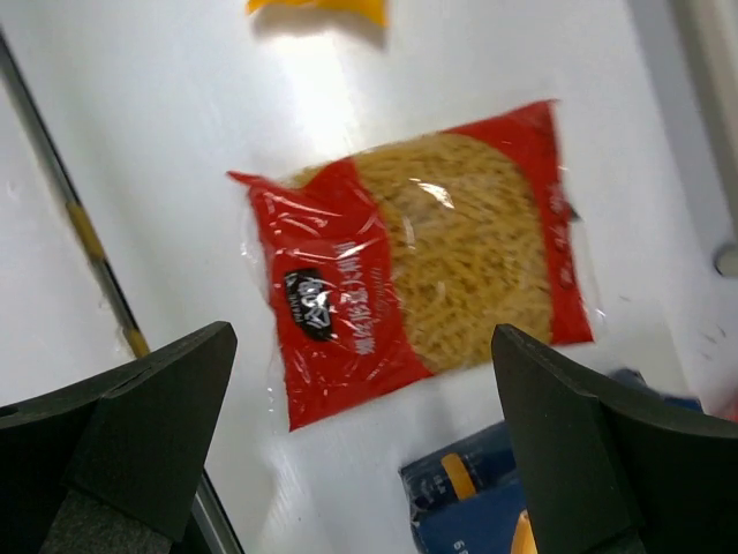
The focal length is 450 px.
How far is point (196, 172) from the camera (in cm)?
30.1
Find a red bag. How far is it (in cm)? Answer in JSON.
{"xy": [427, 266], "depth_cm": 28.1}
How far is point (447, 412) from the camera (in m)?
0.339
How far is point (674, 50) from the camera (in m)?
0.318
